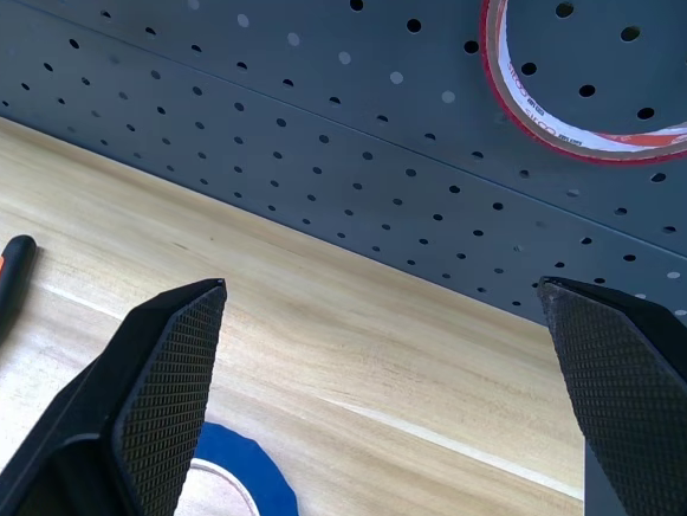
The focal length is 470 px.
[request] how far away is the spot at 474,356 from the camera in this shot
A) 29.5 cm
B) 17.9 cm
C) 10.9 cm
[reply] A)
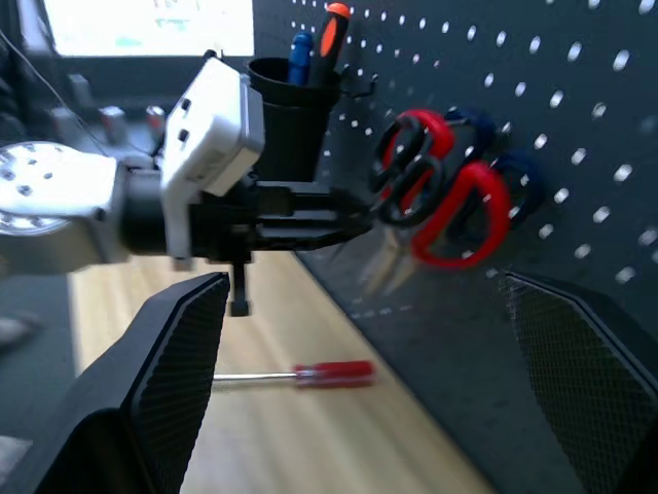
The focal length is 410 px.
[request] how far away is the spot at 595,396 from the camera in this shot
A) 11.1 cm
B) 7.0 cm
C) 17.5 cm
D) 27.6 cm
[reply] B)
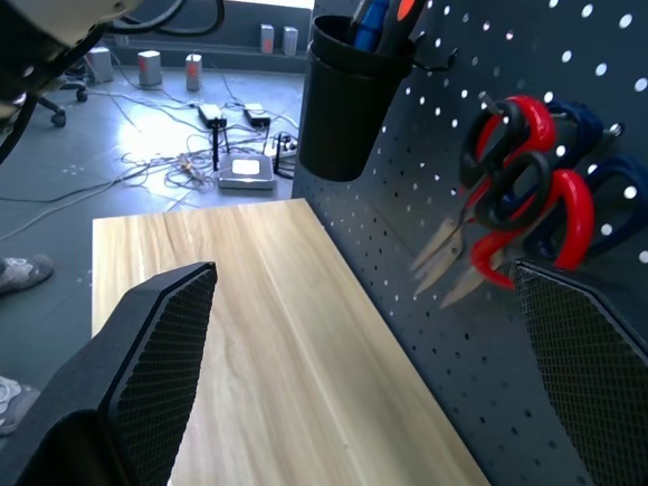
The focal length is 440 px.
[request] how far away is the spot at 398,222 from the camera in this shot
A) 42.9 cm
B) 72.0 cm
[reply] A)
